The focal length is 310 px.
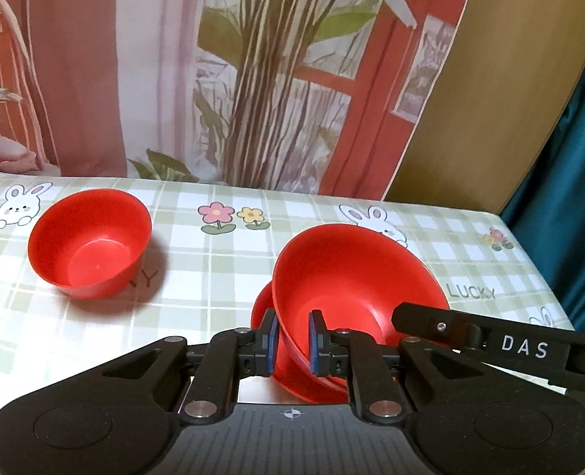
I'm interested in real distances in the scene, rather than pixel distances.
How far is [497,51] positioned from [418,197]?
0.25m

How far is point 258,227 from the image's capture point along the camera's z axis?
0.32 metres

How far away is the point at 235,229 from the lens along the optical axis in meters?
0.31

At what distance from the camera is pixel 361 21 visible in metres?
0.26

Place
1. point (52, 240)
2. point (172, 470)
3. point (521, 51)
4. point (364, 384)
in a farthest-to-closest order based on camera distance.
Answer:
1. point (521, 51)
2. point (52, 240)
3. point (364, 384)
4. point (172, 470)

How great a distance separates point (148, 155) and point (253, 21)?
0.663ft

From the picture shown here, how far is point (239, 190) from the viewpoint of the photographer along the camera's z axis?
0.36 metres

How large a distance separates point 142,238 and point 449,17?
0.39 meters

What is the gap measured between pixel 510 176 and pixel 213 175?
476 millimetres

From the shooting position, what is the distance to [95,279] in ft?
0.72

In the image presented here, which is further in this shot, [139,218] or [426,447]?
[139,218]

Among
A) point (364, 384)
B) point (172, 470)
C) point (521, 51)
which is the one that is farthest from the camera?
point (521, 51)

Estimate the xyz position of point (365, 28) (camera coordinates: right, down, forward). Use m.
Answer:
(0.076, -0.215, 0.268)

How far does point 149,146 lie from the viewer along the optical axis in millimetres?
343

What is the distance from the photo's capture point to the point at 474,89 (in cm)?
32.5

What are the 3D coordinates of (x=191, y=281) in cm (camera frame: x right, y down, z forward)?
(-8.2, 3.6, 24.9)

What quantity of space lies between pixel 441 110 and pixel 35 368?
1.626 ft

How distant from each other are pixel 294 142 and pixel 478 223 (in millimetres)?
325

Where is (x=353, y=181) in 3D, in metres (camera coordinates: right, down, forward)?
(0.081, -0.075, 0.412)

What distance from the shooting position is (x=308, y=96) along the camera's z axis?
1.056 feet

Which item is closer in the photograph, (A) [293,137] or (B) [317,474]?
(B) [317,474]

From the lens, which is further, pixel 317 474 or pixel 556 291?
pixel 556 291

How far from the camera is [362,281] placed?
20.8cm
